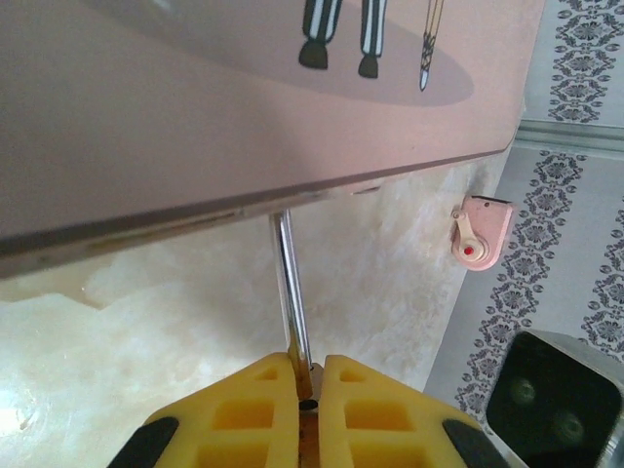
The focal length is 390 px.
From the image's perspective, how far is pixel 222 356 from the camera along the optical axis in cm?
18.4

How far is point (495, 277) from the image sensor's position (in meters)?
0.66

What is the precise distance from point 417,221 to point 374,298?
8.7 cm

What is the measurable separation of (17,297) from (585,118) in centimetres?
77.6

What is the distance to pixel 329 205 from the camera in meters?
0.23

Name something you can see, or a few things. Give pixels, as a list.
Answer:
- shackle [290, 283]
- tin [195, 117]

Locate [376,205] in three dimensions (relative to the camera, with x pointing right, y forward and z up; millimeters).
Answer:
(51, 277, 23)

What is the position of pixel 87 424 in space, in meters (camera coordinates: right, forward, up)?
(-0.077, 0.135, -0.066)

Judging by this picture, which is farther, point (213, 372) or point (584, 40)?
point (584, 40)

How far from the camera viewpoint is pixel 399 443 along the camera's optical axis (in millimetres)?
58

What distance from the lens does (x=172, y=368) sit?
0.16 meters

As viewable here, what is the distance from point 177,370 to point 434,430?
0.426 feet

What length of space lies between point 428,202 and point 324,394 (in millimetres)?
324

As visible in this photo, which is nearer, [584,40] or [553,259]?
[584,40]

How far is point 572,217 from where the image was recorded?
0.63 m

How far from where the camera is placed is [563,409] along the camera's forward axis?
0.12 meters

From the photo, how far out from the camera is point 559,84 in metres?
0.57

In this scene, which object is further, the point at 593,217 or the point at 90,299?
the point at 593,217
